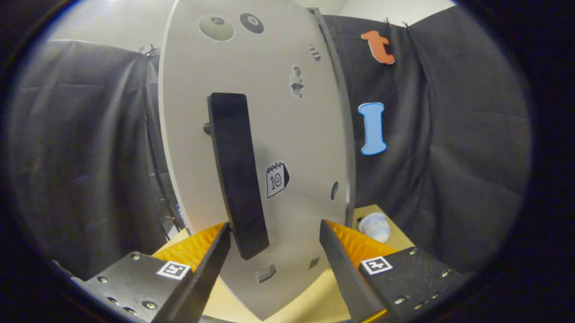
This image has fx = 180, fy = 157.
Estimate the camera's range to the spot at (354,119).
The depth is 0.815 meters.
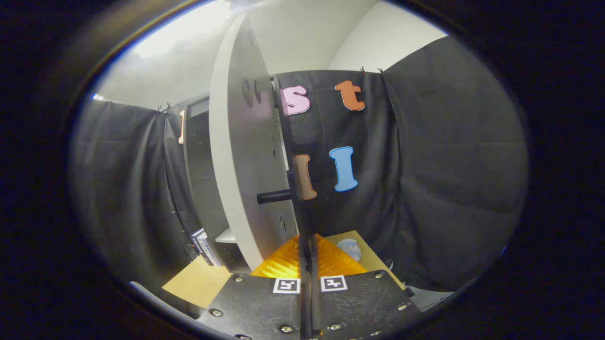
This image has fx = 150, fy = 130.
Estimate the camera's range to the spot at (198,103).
The depth is 0.422 meters.
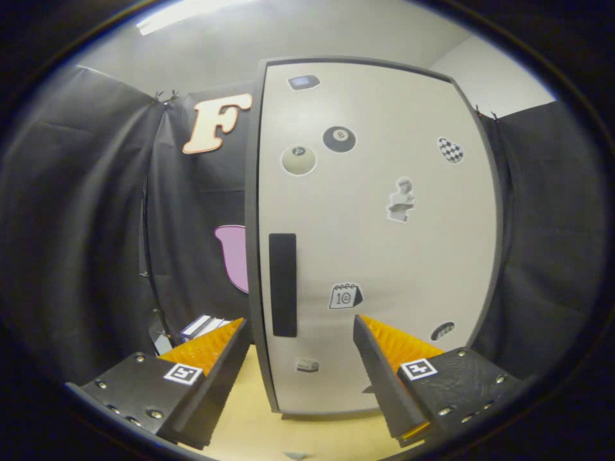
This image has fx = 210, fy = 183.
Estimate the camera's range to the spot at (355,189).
The depth is 0.230 meters.
